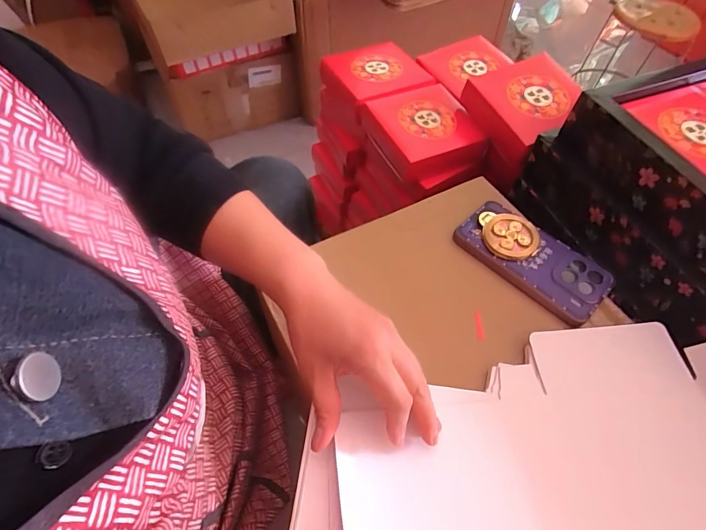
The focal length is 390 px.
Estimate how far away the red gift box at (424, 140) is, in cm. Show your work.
Edge pixels: (378, 147), (469, 115)
Physical size across the line of sight: about 13.5 cm
Size in pixels = sqrt((469 - 378)^2 + (147 - 115)^2) = 96 px
Distance from the camera = focal length * physical size / size in pixels = 390 * 13.5 / 96 = 54.8 cm
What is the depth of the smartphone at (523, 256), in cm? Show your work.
Edge pixels: (471, 214), (598, 306)
Physical size across the line of sight: about 16.0 cm
Size in pixels = sqrt((598 - 471)^2 + (306 - 214)^2) = 157 px
Distance from the camera = focal length * physical size / size in pixels = 390 * 16.0 / 157 = 39.7 cm
